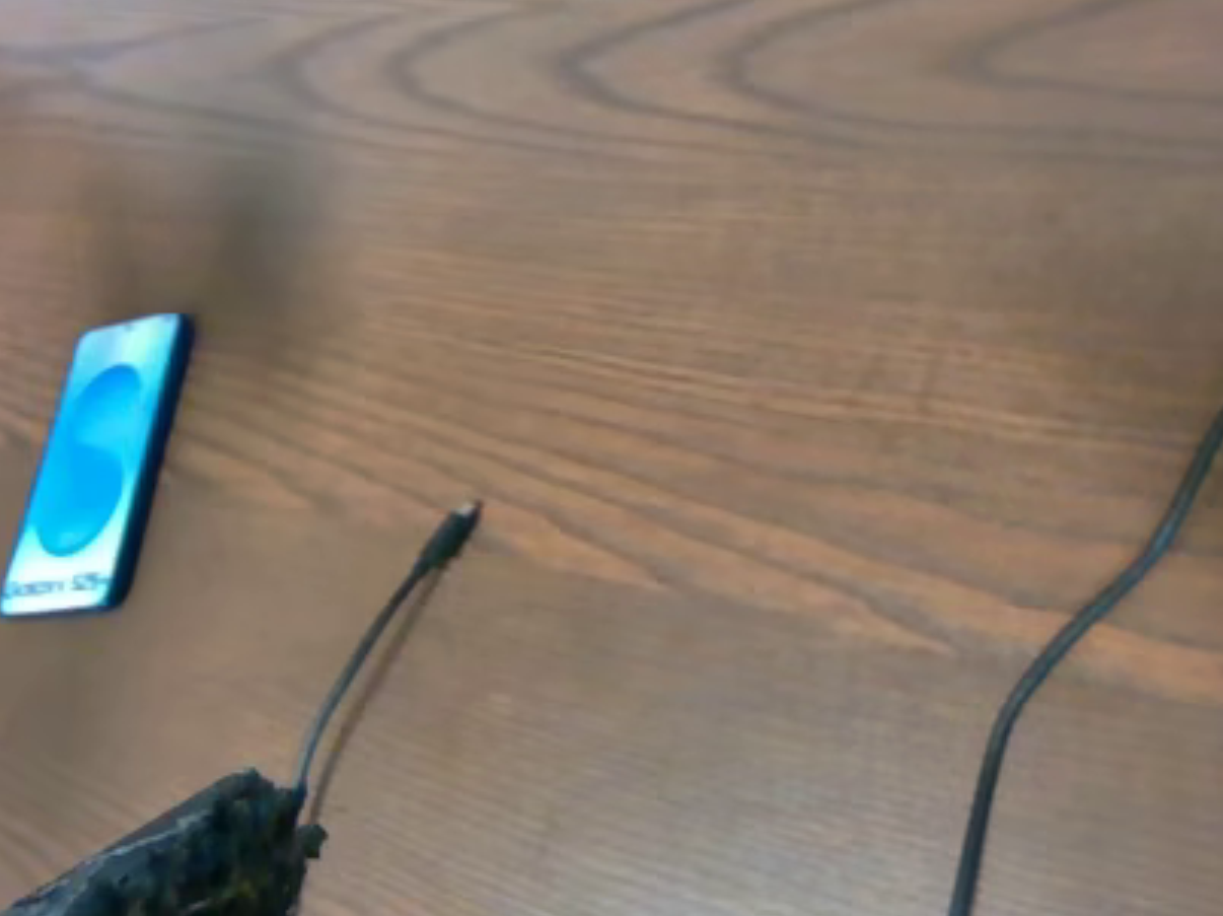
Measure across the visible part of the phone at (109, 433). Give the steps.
Real size ≈ 15.0 cm
Endpoints: (59, 609), (142, 319)
Size in the image = √((142 - 59)² + (609 - 319)²) = 302 px
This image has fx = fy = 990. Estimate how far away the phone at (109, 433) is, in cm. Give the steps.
Distance from the camera = focal length × real size / size in the image = 990 × 15.0 / 302 = 49.2 cm
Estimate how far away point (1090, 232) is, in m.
0.36
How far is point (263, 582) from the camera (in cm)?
42.8
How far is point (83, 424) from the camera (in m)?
0.49
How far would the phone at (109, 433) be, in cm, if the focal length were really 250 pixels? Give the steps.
Distance from the camera = focal length × real size / size in the image = 250 × 15.0 / 302 = 12.4 cm
